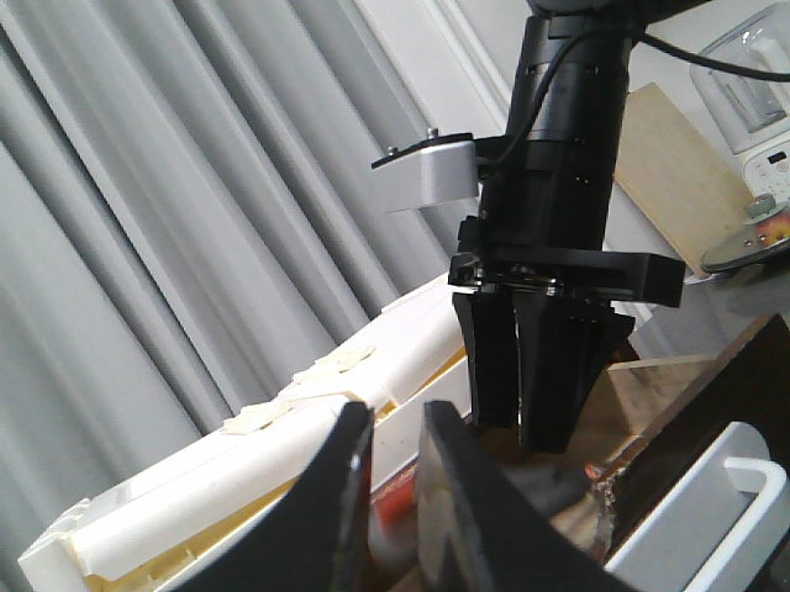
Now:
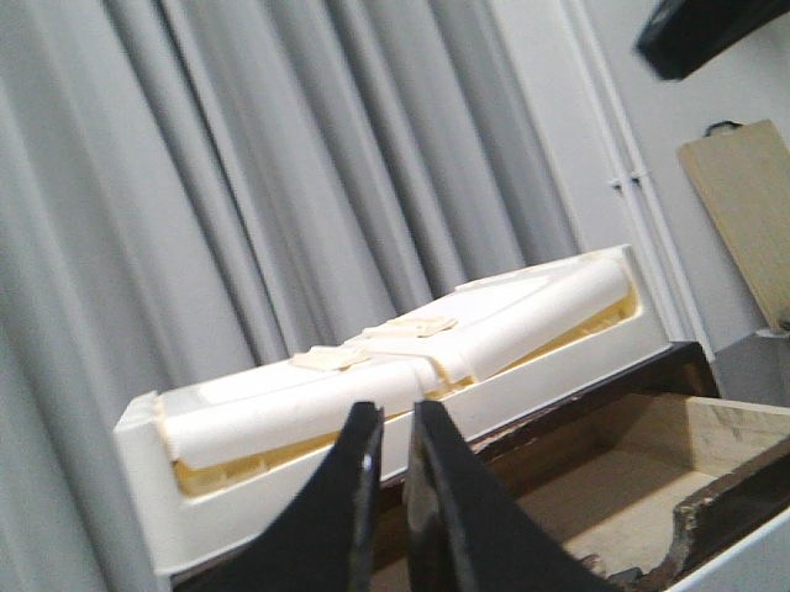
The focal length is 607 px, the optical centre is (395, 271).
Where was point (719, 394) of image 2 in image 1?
[637, 355]
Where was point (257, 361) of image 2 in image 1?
[207, 435]
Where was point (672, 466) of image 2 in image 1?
[614, 436]
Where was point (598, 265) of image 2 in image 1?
hidden
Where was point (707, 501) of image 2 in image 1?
[621, 471]
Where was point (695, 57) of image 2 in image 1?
moved
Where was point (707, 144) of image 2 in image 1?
hidden
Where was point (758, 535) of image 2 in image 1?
[678, 491]
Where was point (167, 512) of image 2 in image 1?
out of view
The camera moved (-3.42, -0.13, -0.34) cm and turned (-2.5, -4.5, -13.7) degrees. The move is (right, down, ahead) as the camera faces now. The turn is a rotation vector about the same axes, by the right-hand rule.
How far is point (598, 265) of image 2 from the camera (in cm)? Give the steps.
Match in image 1: hidden, so can't triangulate
Depth: about 40.5 cm
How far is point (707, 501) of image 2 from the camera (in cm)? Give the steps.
Match in image 1: (621, 471)
Lens distortion: small
With the camera's turn undone = (621, 471) rotated by (2.5, 4.5, 13.7) degrees = (620, 502)
Shift in x = 620 - 707 = -87 px
Pixels from centre = 620 - 395 = 225 px
Depth = (focal length * move right - pixels from centre * move ahead) / shift = (607 * (-3.42) - 225 * (-0.34)) / (-87) = (-2075.94 - (-76.5)) / (-87) = -1999.44 / (-87) = 23.0 cm
